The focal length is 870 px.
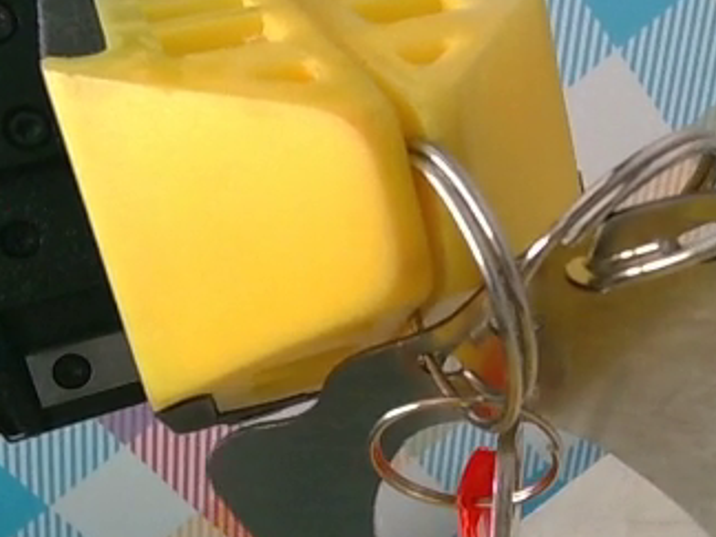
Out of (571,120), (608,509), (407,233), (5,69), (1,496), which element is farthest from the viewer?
(1,496)

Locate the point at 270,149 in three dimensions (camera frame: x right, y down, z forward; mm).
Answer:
(-7, -9, 70)

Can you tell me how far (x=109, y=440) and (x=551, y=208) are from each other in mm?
724

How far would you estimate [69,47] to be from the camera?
89mm

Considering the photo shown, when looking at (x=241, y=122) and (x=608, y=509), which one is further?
(x=608, y=509)

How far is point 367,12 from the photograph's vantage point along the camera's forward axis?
92 mm

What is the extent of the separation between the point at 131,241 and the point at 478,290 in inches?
1.26

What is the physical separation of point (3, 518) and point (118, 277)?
768 millimetres

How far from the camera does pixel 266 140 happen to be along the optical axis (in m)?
0.07

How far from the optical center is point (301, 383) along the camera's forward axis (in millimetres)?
83

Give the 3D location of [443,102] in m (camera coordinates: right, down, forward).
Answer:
(0.007, -0.013, 0.068)

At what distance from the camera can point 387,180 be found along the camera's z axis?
6.5 centimetres

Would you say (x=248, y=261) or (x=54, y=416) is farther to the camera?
(x=54, y=416)

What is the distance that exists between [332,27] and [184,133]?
0.065 feet

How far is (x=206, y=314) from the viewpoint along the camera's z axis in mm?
79

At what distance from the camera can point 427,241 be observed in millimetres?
67

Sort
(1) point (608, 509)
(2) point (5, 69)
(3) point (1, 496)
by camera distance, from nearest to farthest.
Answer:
(2) point (5, 69) → (1) point (608, 509) → (3) point (1, 496)

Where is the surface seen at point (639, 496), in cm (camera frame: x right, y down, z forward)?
(21.3, 17.3, 63.0)

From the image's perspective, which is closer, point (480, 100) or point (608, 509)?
point (480, 100)

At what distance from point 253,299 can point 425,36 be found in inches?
1.15

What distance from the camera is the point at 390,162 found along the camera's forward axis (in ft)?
0.21

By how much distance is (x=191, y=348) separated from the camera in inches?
3.19
